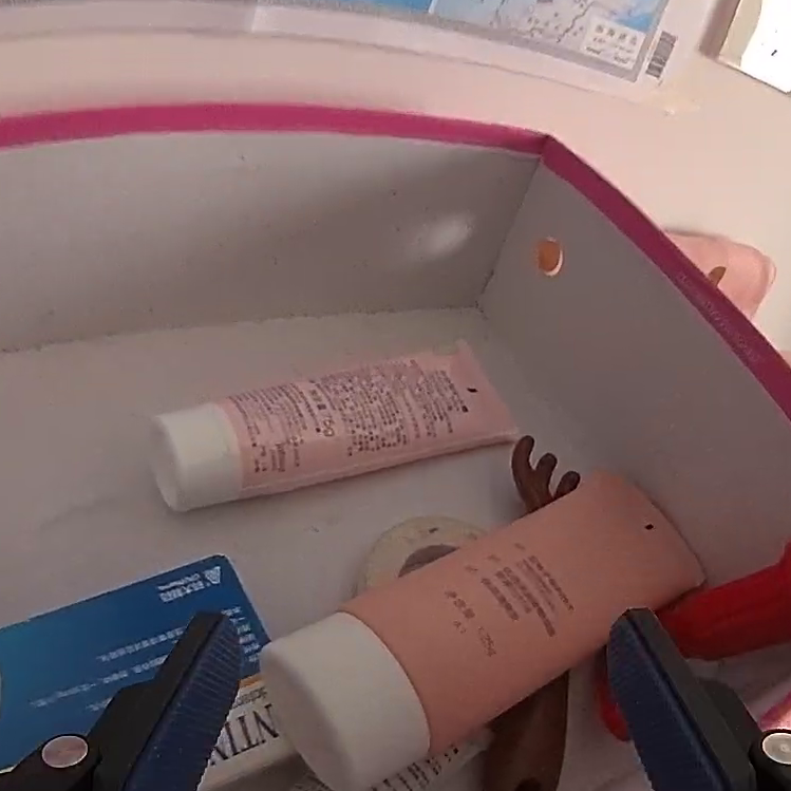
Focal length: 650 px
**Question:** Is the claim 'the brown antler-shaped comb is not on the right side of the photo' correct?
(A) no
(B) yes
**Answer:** (A)

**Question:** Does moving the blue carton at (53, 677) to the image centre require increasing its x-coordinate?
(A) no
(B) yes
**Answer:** (B)

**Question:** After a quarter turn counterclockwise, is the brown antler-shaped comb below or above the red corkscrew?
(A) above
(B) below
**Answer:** (B)

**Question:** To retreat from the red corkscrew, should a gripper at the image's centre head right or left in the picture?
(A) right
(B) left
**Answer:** (B)

